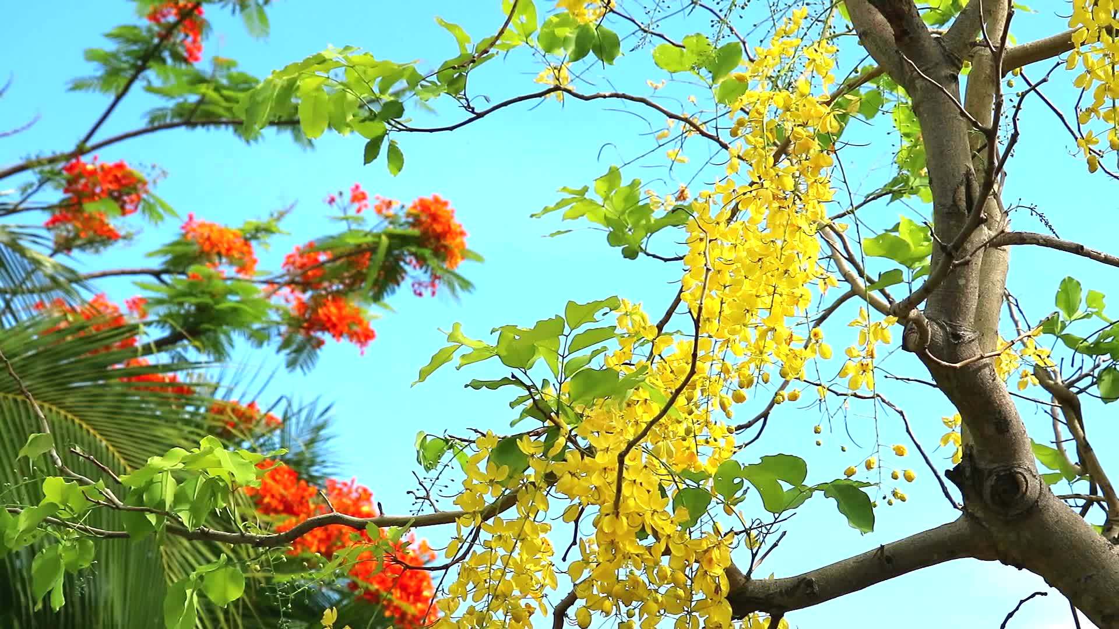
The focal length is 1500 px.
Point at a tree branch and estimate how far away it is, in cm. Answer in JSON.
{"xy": [863, 569], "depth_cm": 225.2}
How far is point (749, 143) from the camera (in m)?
2.247
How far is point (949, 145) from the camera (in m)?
2.374
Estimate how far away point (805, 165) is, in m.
2.170
